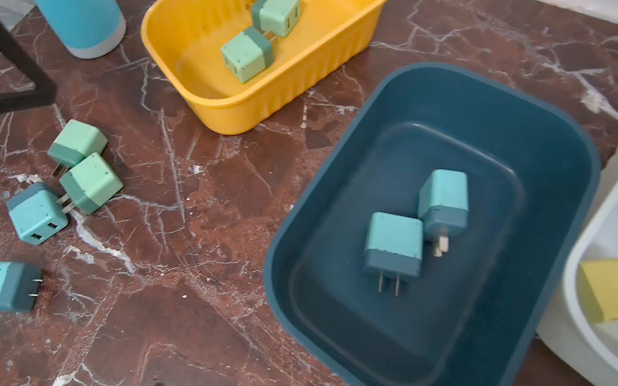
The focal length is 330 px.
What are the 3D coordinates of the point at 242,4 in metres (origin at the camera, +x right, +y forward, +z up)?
(-0.086, 0.409, 0.215)

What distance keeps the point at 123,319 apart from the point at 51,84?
0.621 ft

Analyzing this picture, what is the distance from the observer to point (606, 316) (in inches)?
10.19

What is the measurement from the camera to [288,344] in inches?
10.55

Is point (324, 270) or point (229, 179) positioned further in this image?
point (229, 179)

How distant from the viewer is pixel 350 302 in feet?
0.92

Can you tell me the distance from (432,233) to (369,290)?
2.65 inches

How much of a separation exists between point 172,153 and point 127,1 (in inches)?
9.92

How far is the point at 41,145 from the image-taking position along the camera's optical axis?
34.1cm

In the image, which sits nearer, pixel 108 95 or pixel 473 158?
pixel 473 158

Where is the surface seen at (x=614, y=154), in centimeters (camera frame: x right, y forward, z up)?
(25.7, 33.0, 2.9)

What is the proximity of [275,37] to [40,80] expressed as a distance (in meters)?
0.26

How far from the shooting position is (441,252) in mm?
286

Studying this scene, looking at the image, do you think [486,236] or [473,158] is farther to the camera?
[473,158]

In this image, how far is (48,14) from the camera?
0.35 metres

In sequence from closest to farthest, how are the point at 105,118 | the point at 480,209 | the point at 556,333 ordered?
1. the point at 556,333
2. the point at 480,209
3. the point at 105,118

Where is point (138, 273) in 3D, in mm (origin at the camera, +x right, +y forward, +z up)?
(-163, 286, -72)

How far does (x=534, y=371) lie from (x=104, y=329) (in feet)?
1.16

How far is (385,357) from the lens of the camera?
0.866 ft

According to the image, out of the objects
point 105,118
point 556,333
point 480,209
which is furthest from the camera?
point 105,118

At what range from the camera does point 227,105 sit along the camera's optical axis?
28.8 cm

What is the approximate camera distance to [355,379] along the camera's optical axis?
202 mm

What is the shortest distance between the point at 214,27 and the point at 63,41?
0.19m
